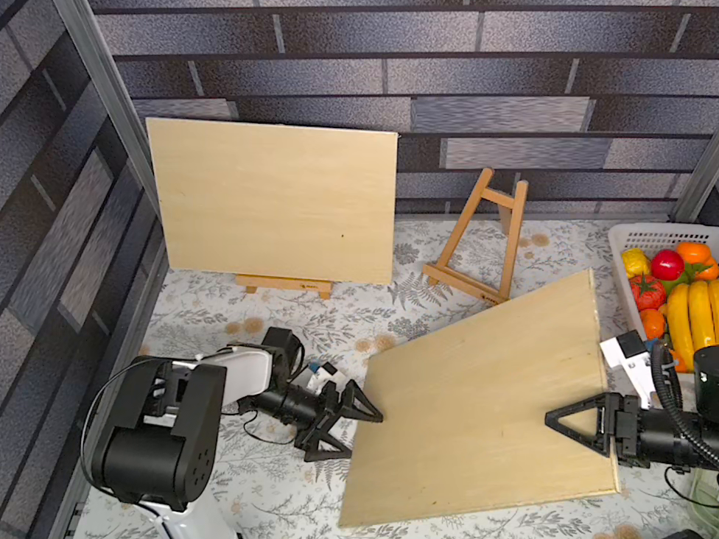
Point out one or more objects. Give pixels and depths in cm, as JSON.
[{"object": "red toy apple", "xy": [667, 265], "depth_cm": 101.9}, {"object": "orange toy fruit top", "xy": [698, 254], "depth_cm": 103.6}, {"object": "yellow toy lemon", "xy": [636, 263], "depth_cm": 105.0}]
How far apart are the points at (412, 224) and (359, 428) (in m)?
0.50
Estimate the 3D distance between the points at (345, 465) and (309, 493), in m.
0.07
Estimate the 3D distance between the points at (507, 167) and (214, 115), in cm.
62.4
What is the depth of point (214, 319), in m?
1.06
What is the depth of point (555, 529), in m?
0.81
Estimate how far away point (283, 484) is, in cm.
86.0
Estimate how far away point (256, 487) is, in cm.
85.7
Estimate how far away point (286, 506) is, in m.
0.84
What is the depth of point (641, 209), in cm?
127.1
